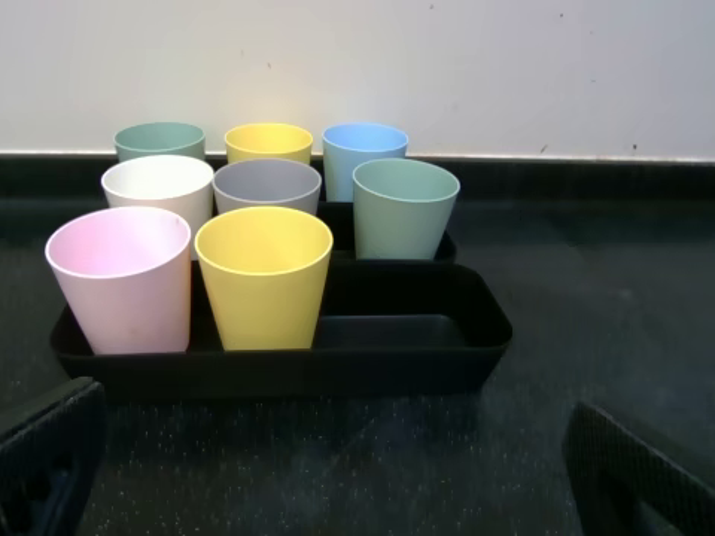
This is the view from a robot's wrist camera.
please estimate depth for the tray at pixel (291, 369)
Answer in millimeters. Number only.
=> 277
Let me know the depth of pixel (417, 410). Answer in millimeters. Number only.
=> 299
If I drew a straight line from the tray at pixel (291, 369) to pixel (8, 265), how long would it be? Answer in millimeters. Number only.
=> 283
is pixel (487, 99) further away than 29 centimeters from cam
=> Yes.
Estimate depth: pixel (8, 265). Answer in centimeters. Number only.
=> 38.0
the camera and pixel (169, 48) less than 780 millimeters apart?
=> Yes.
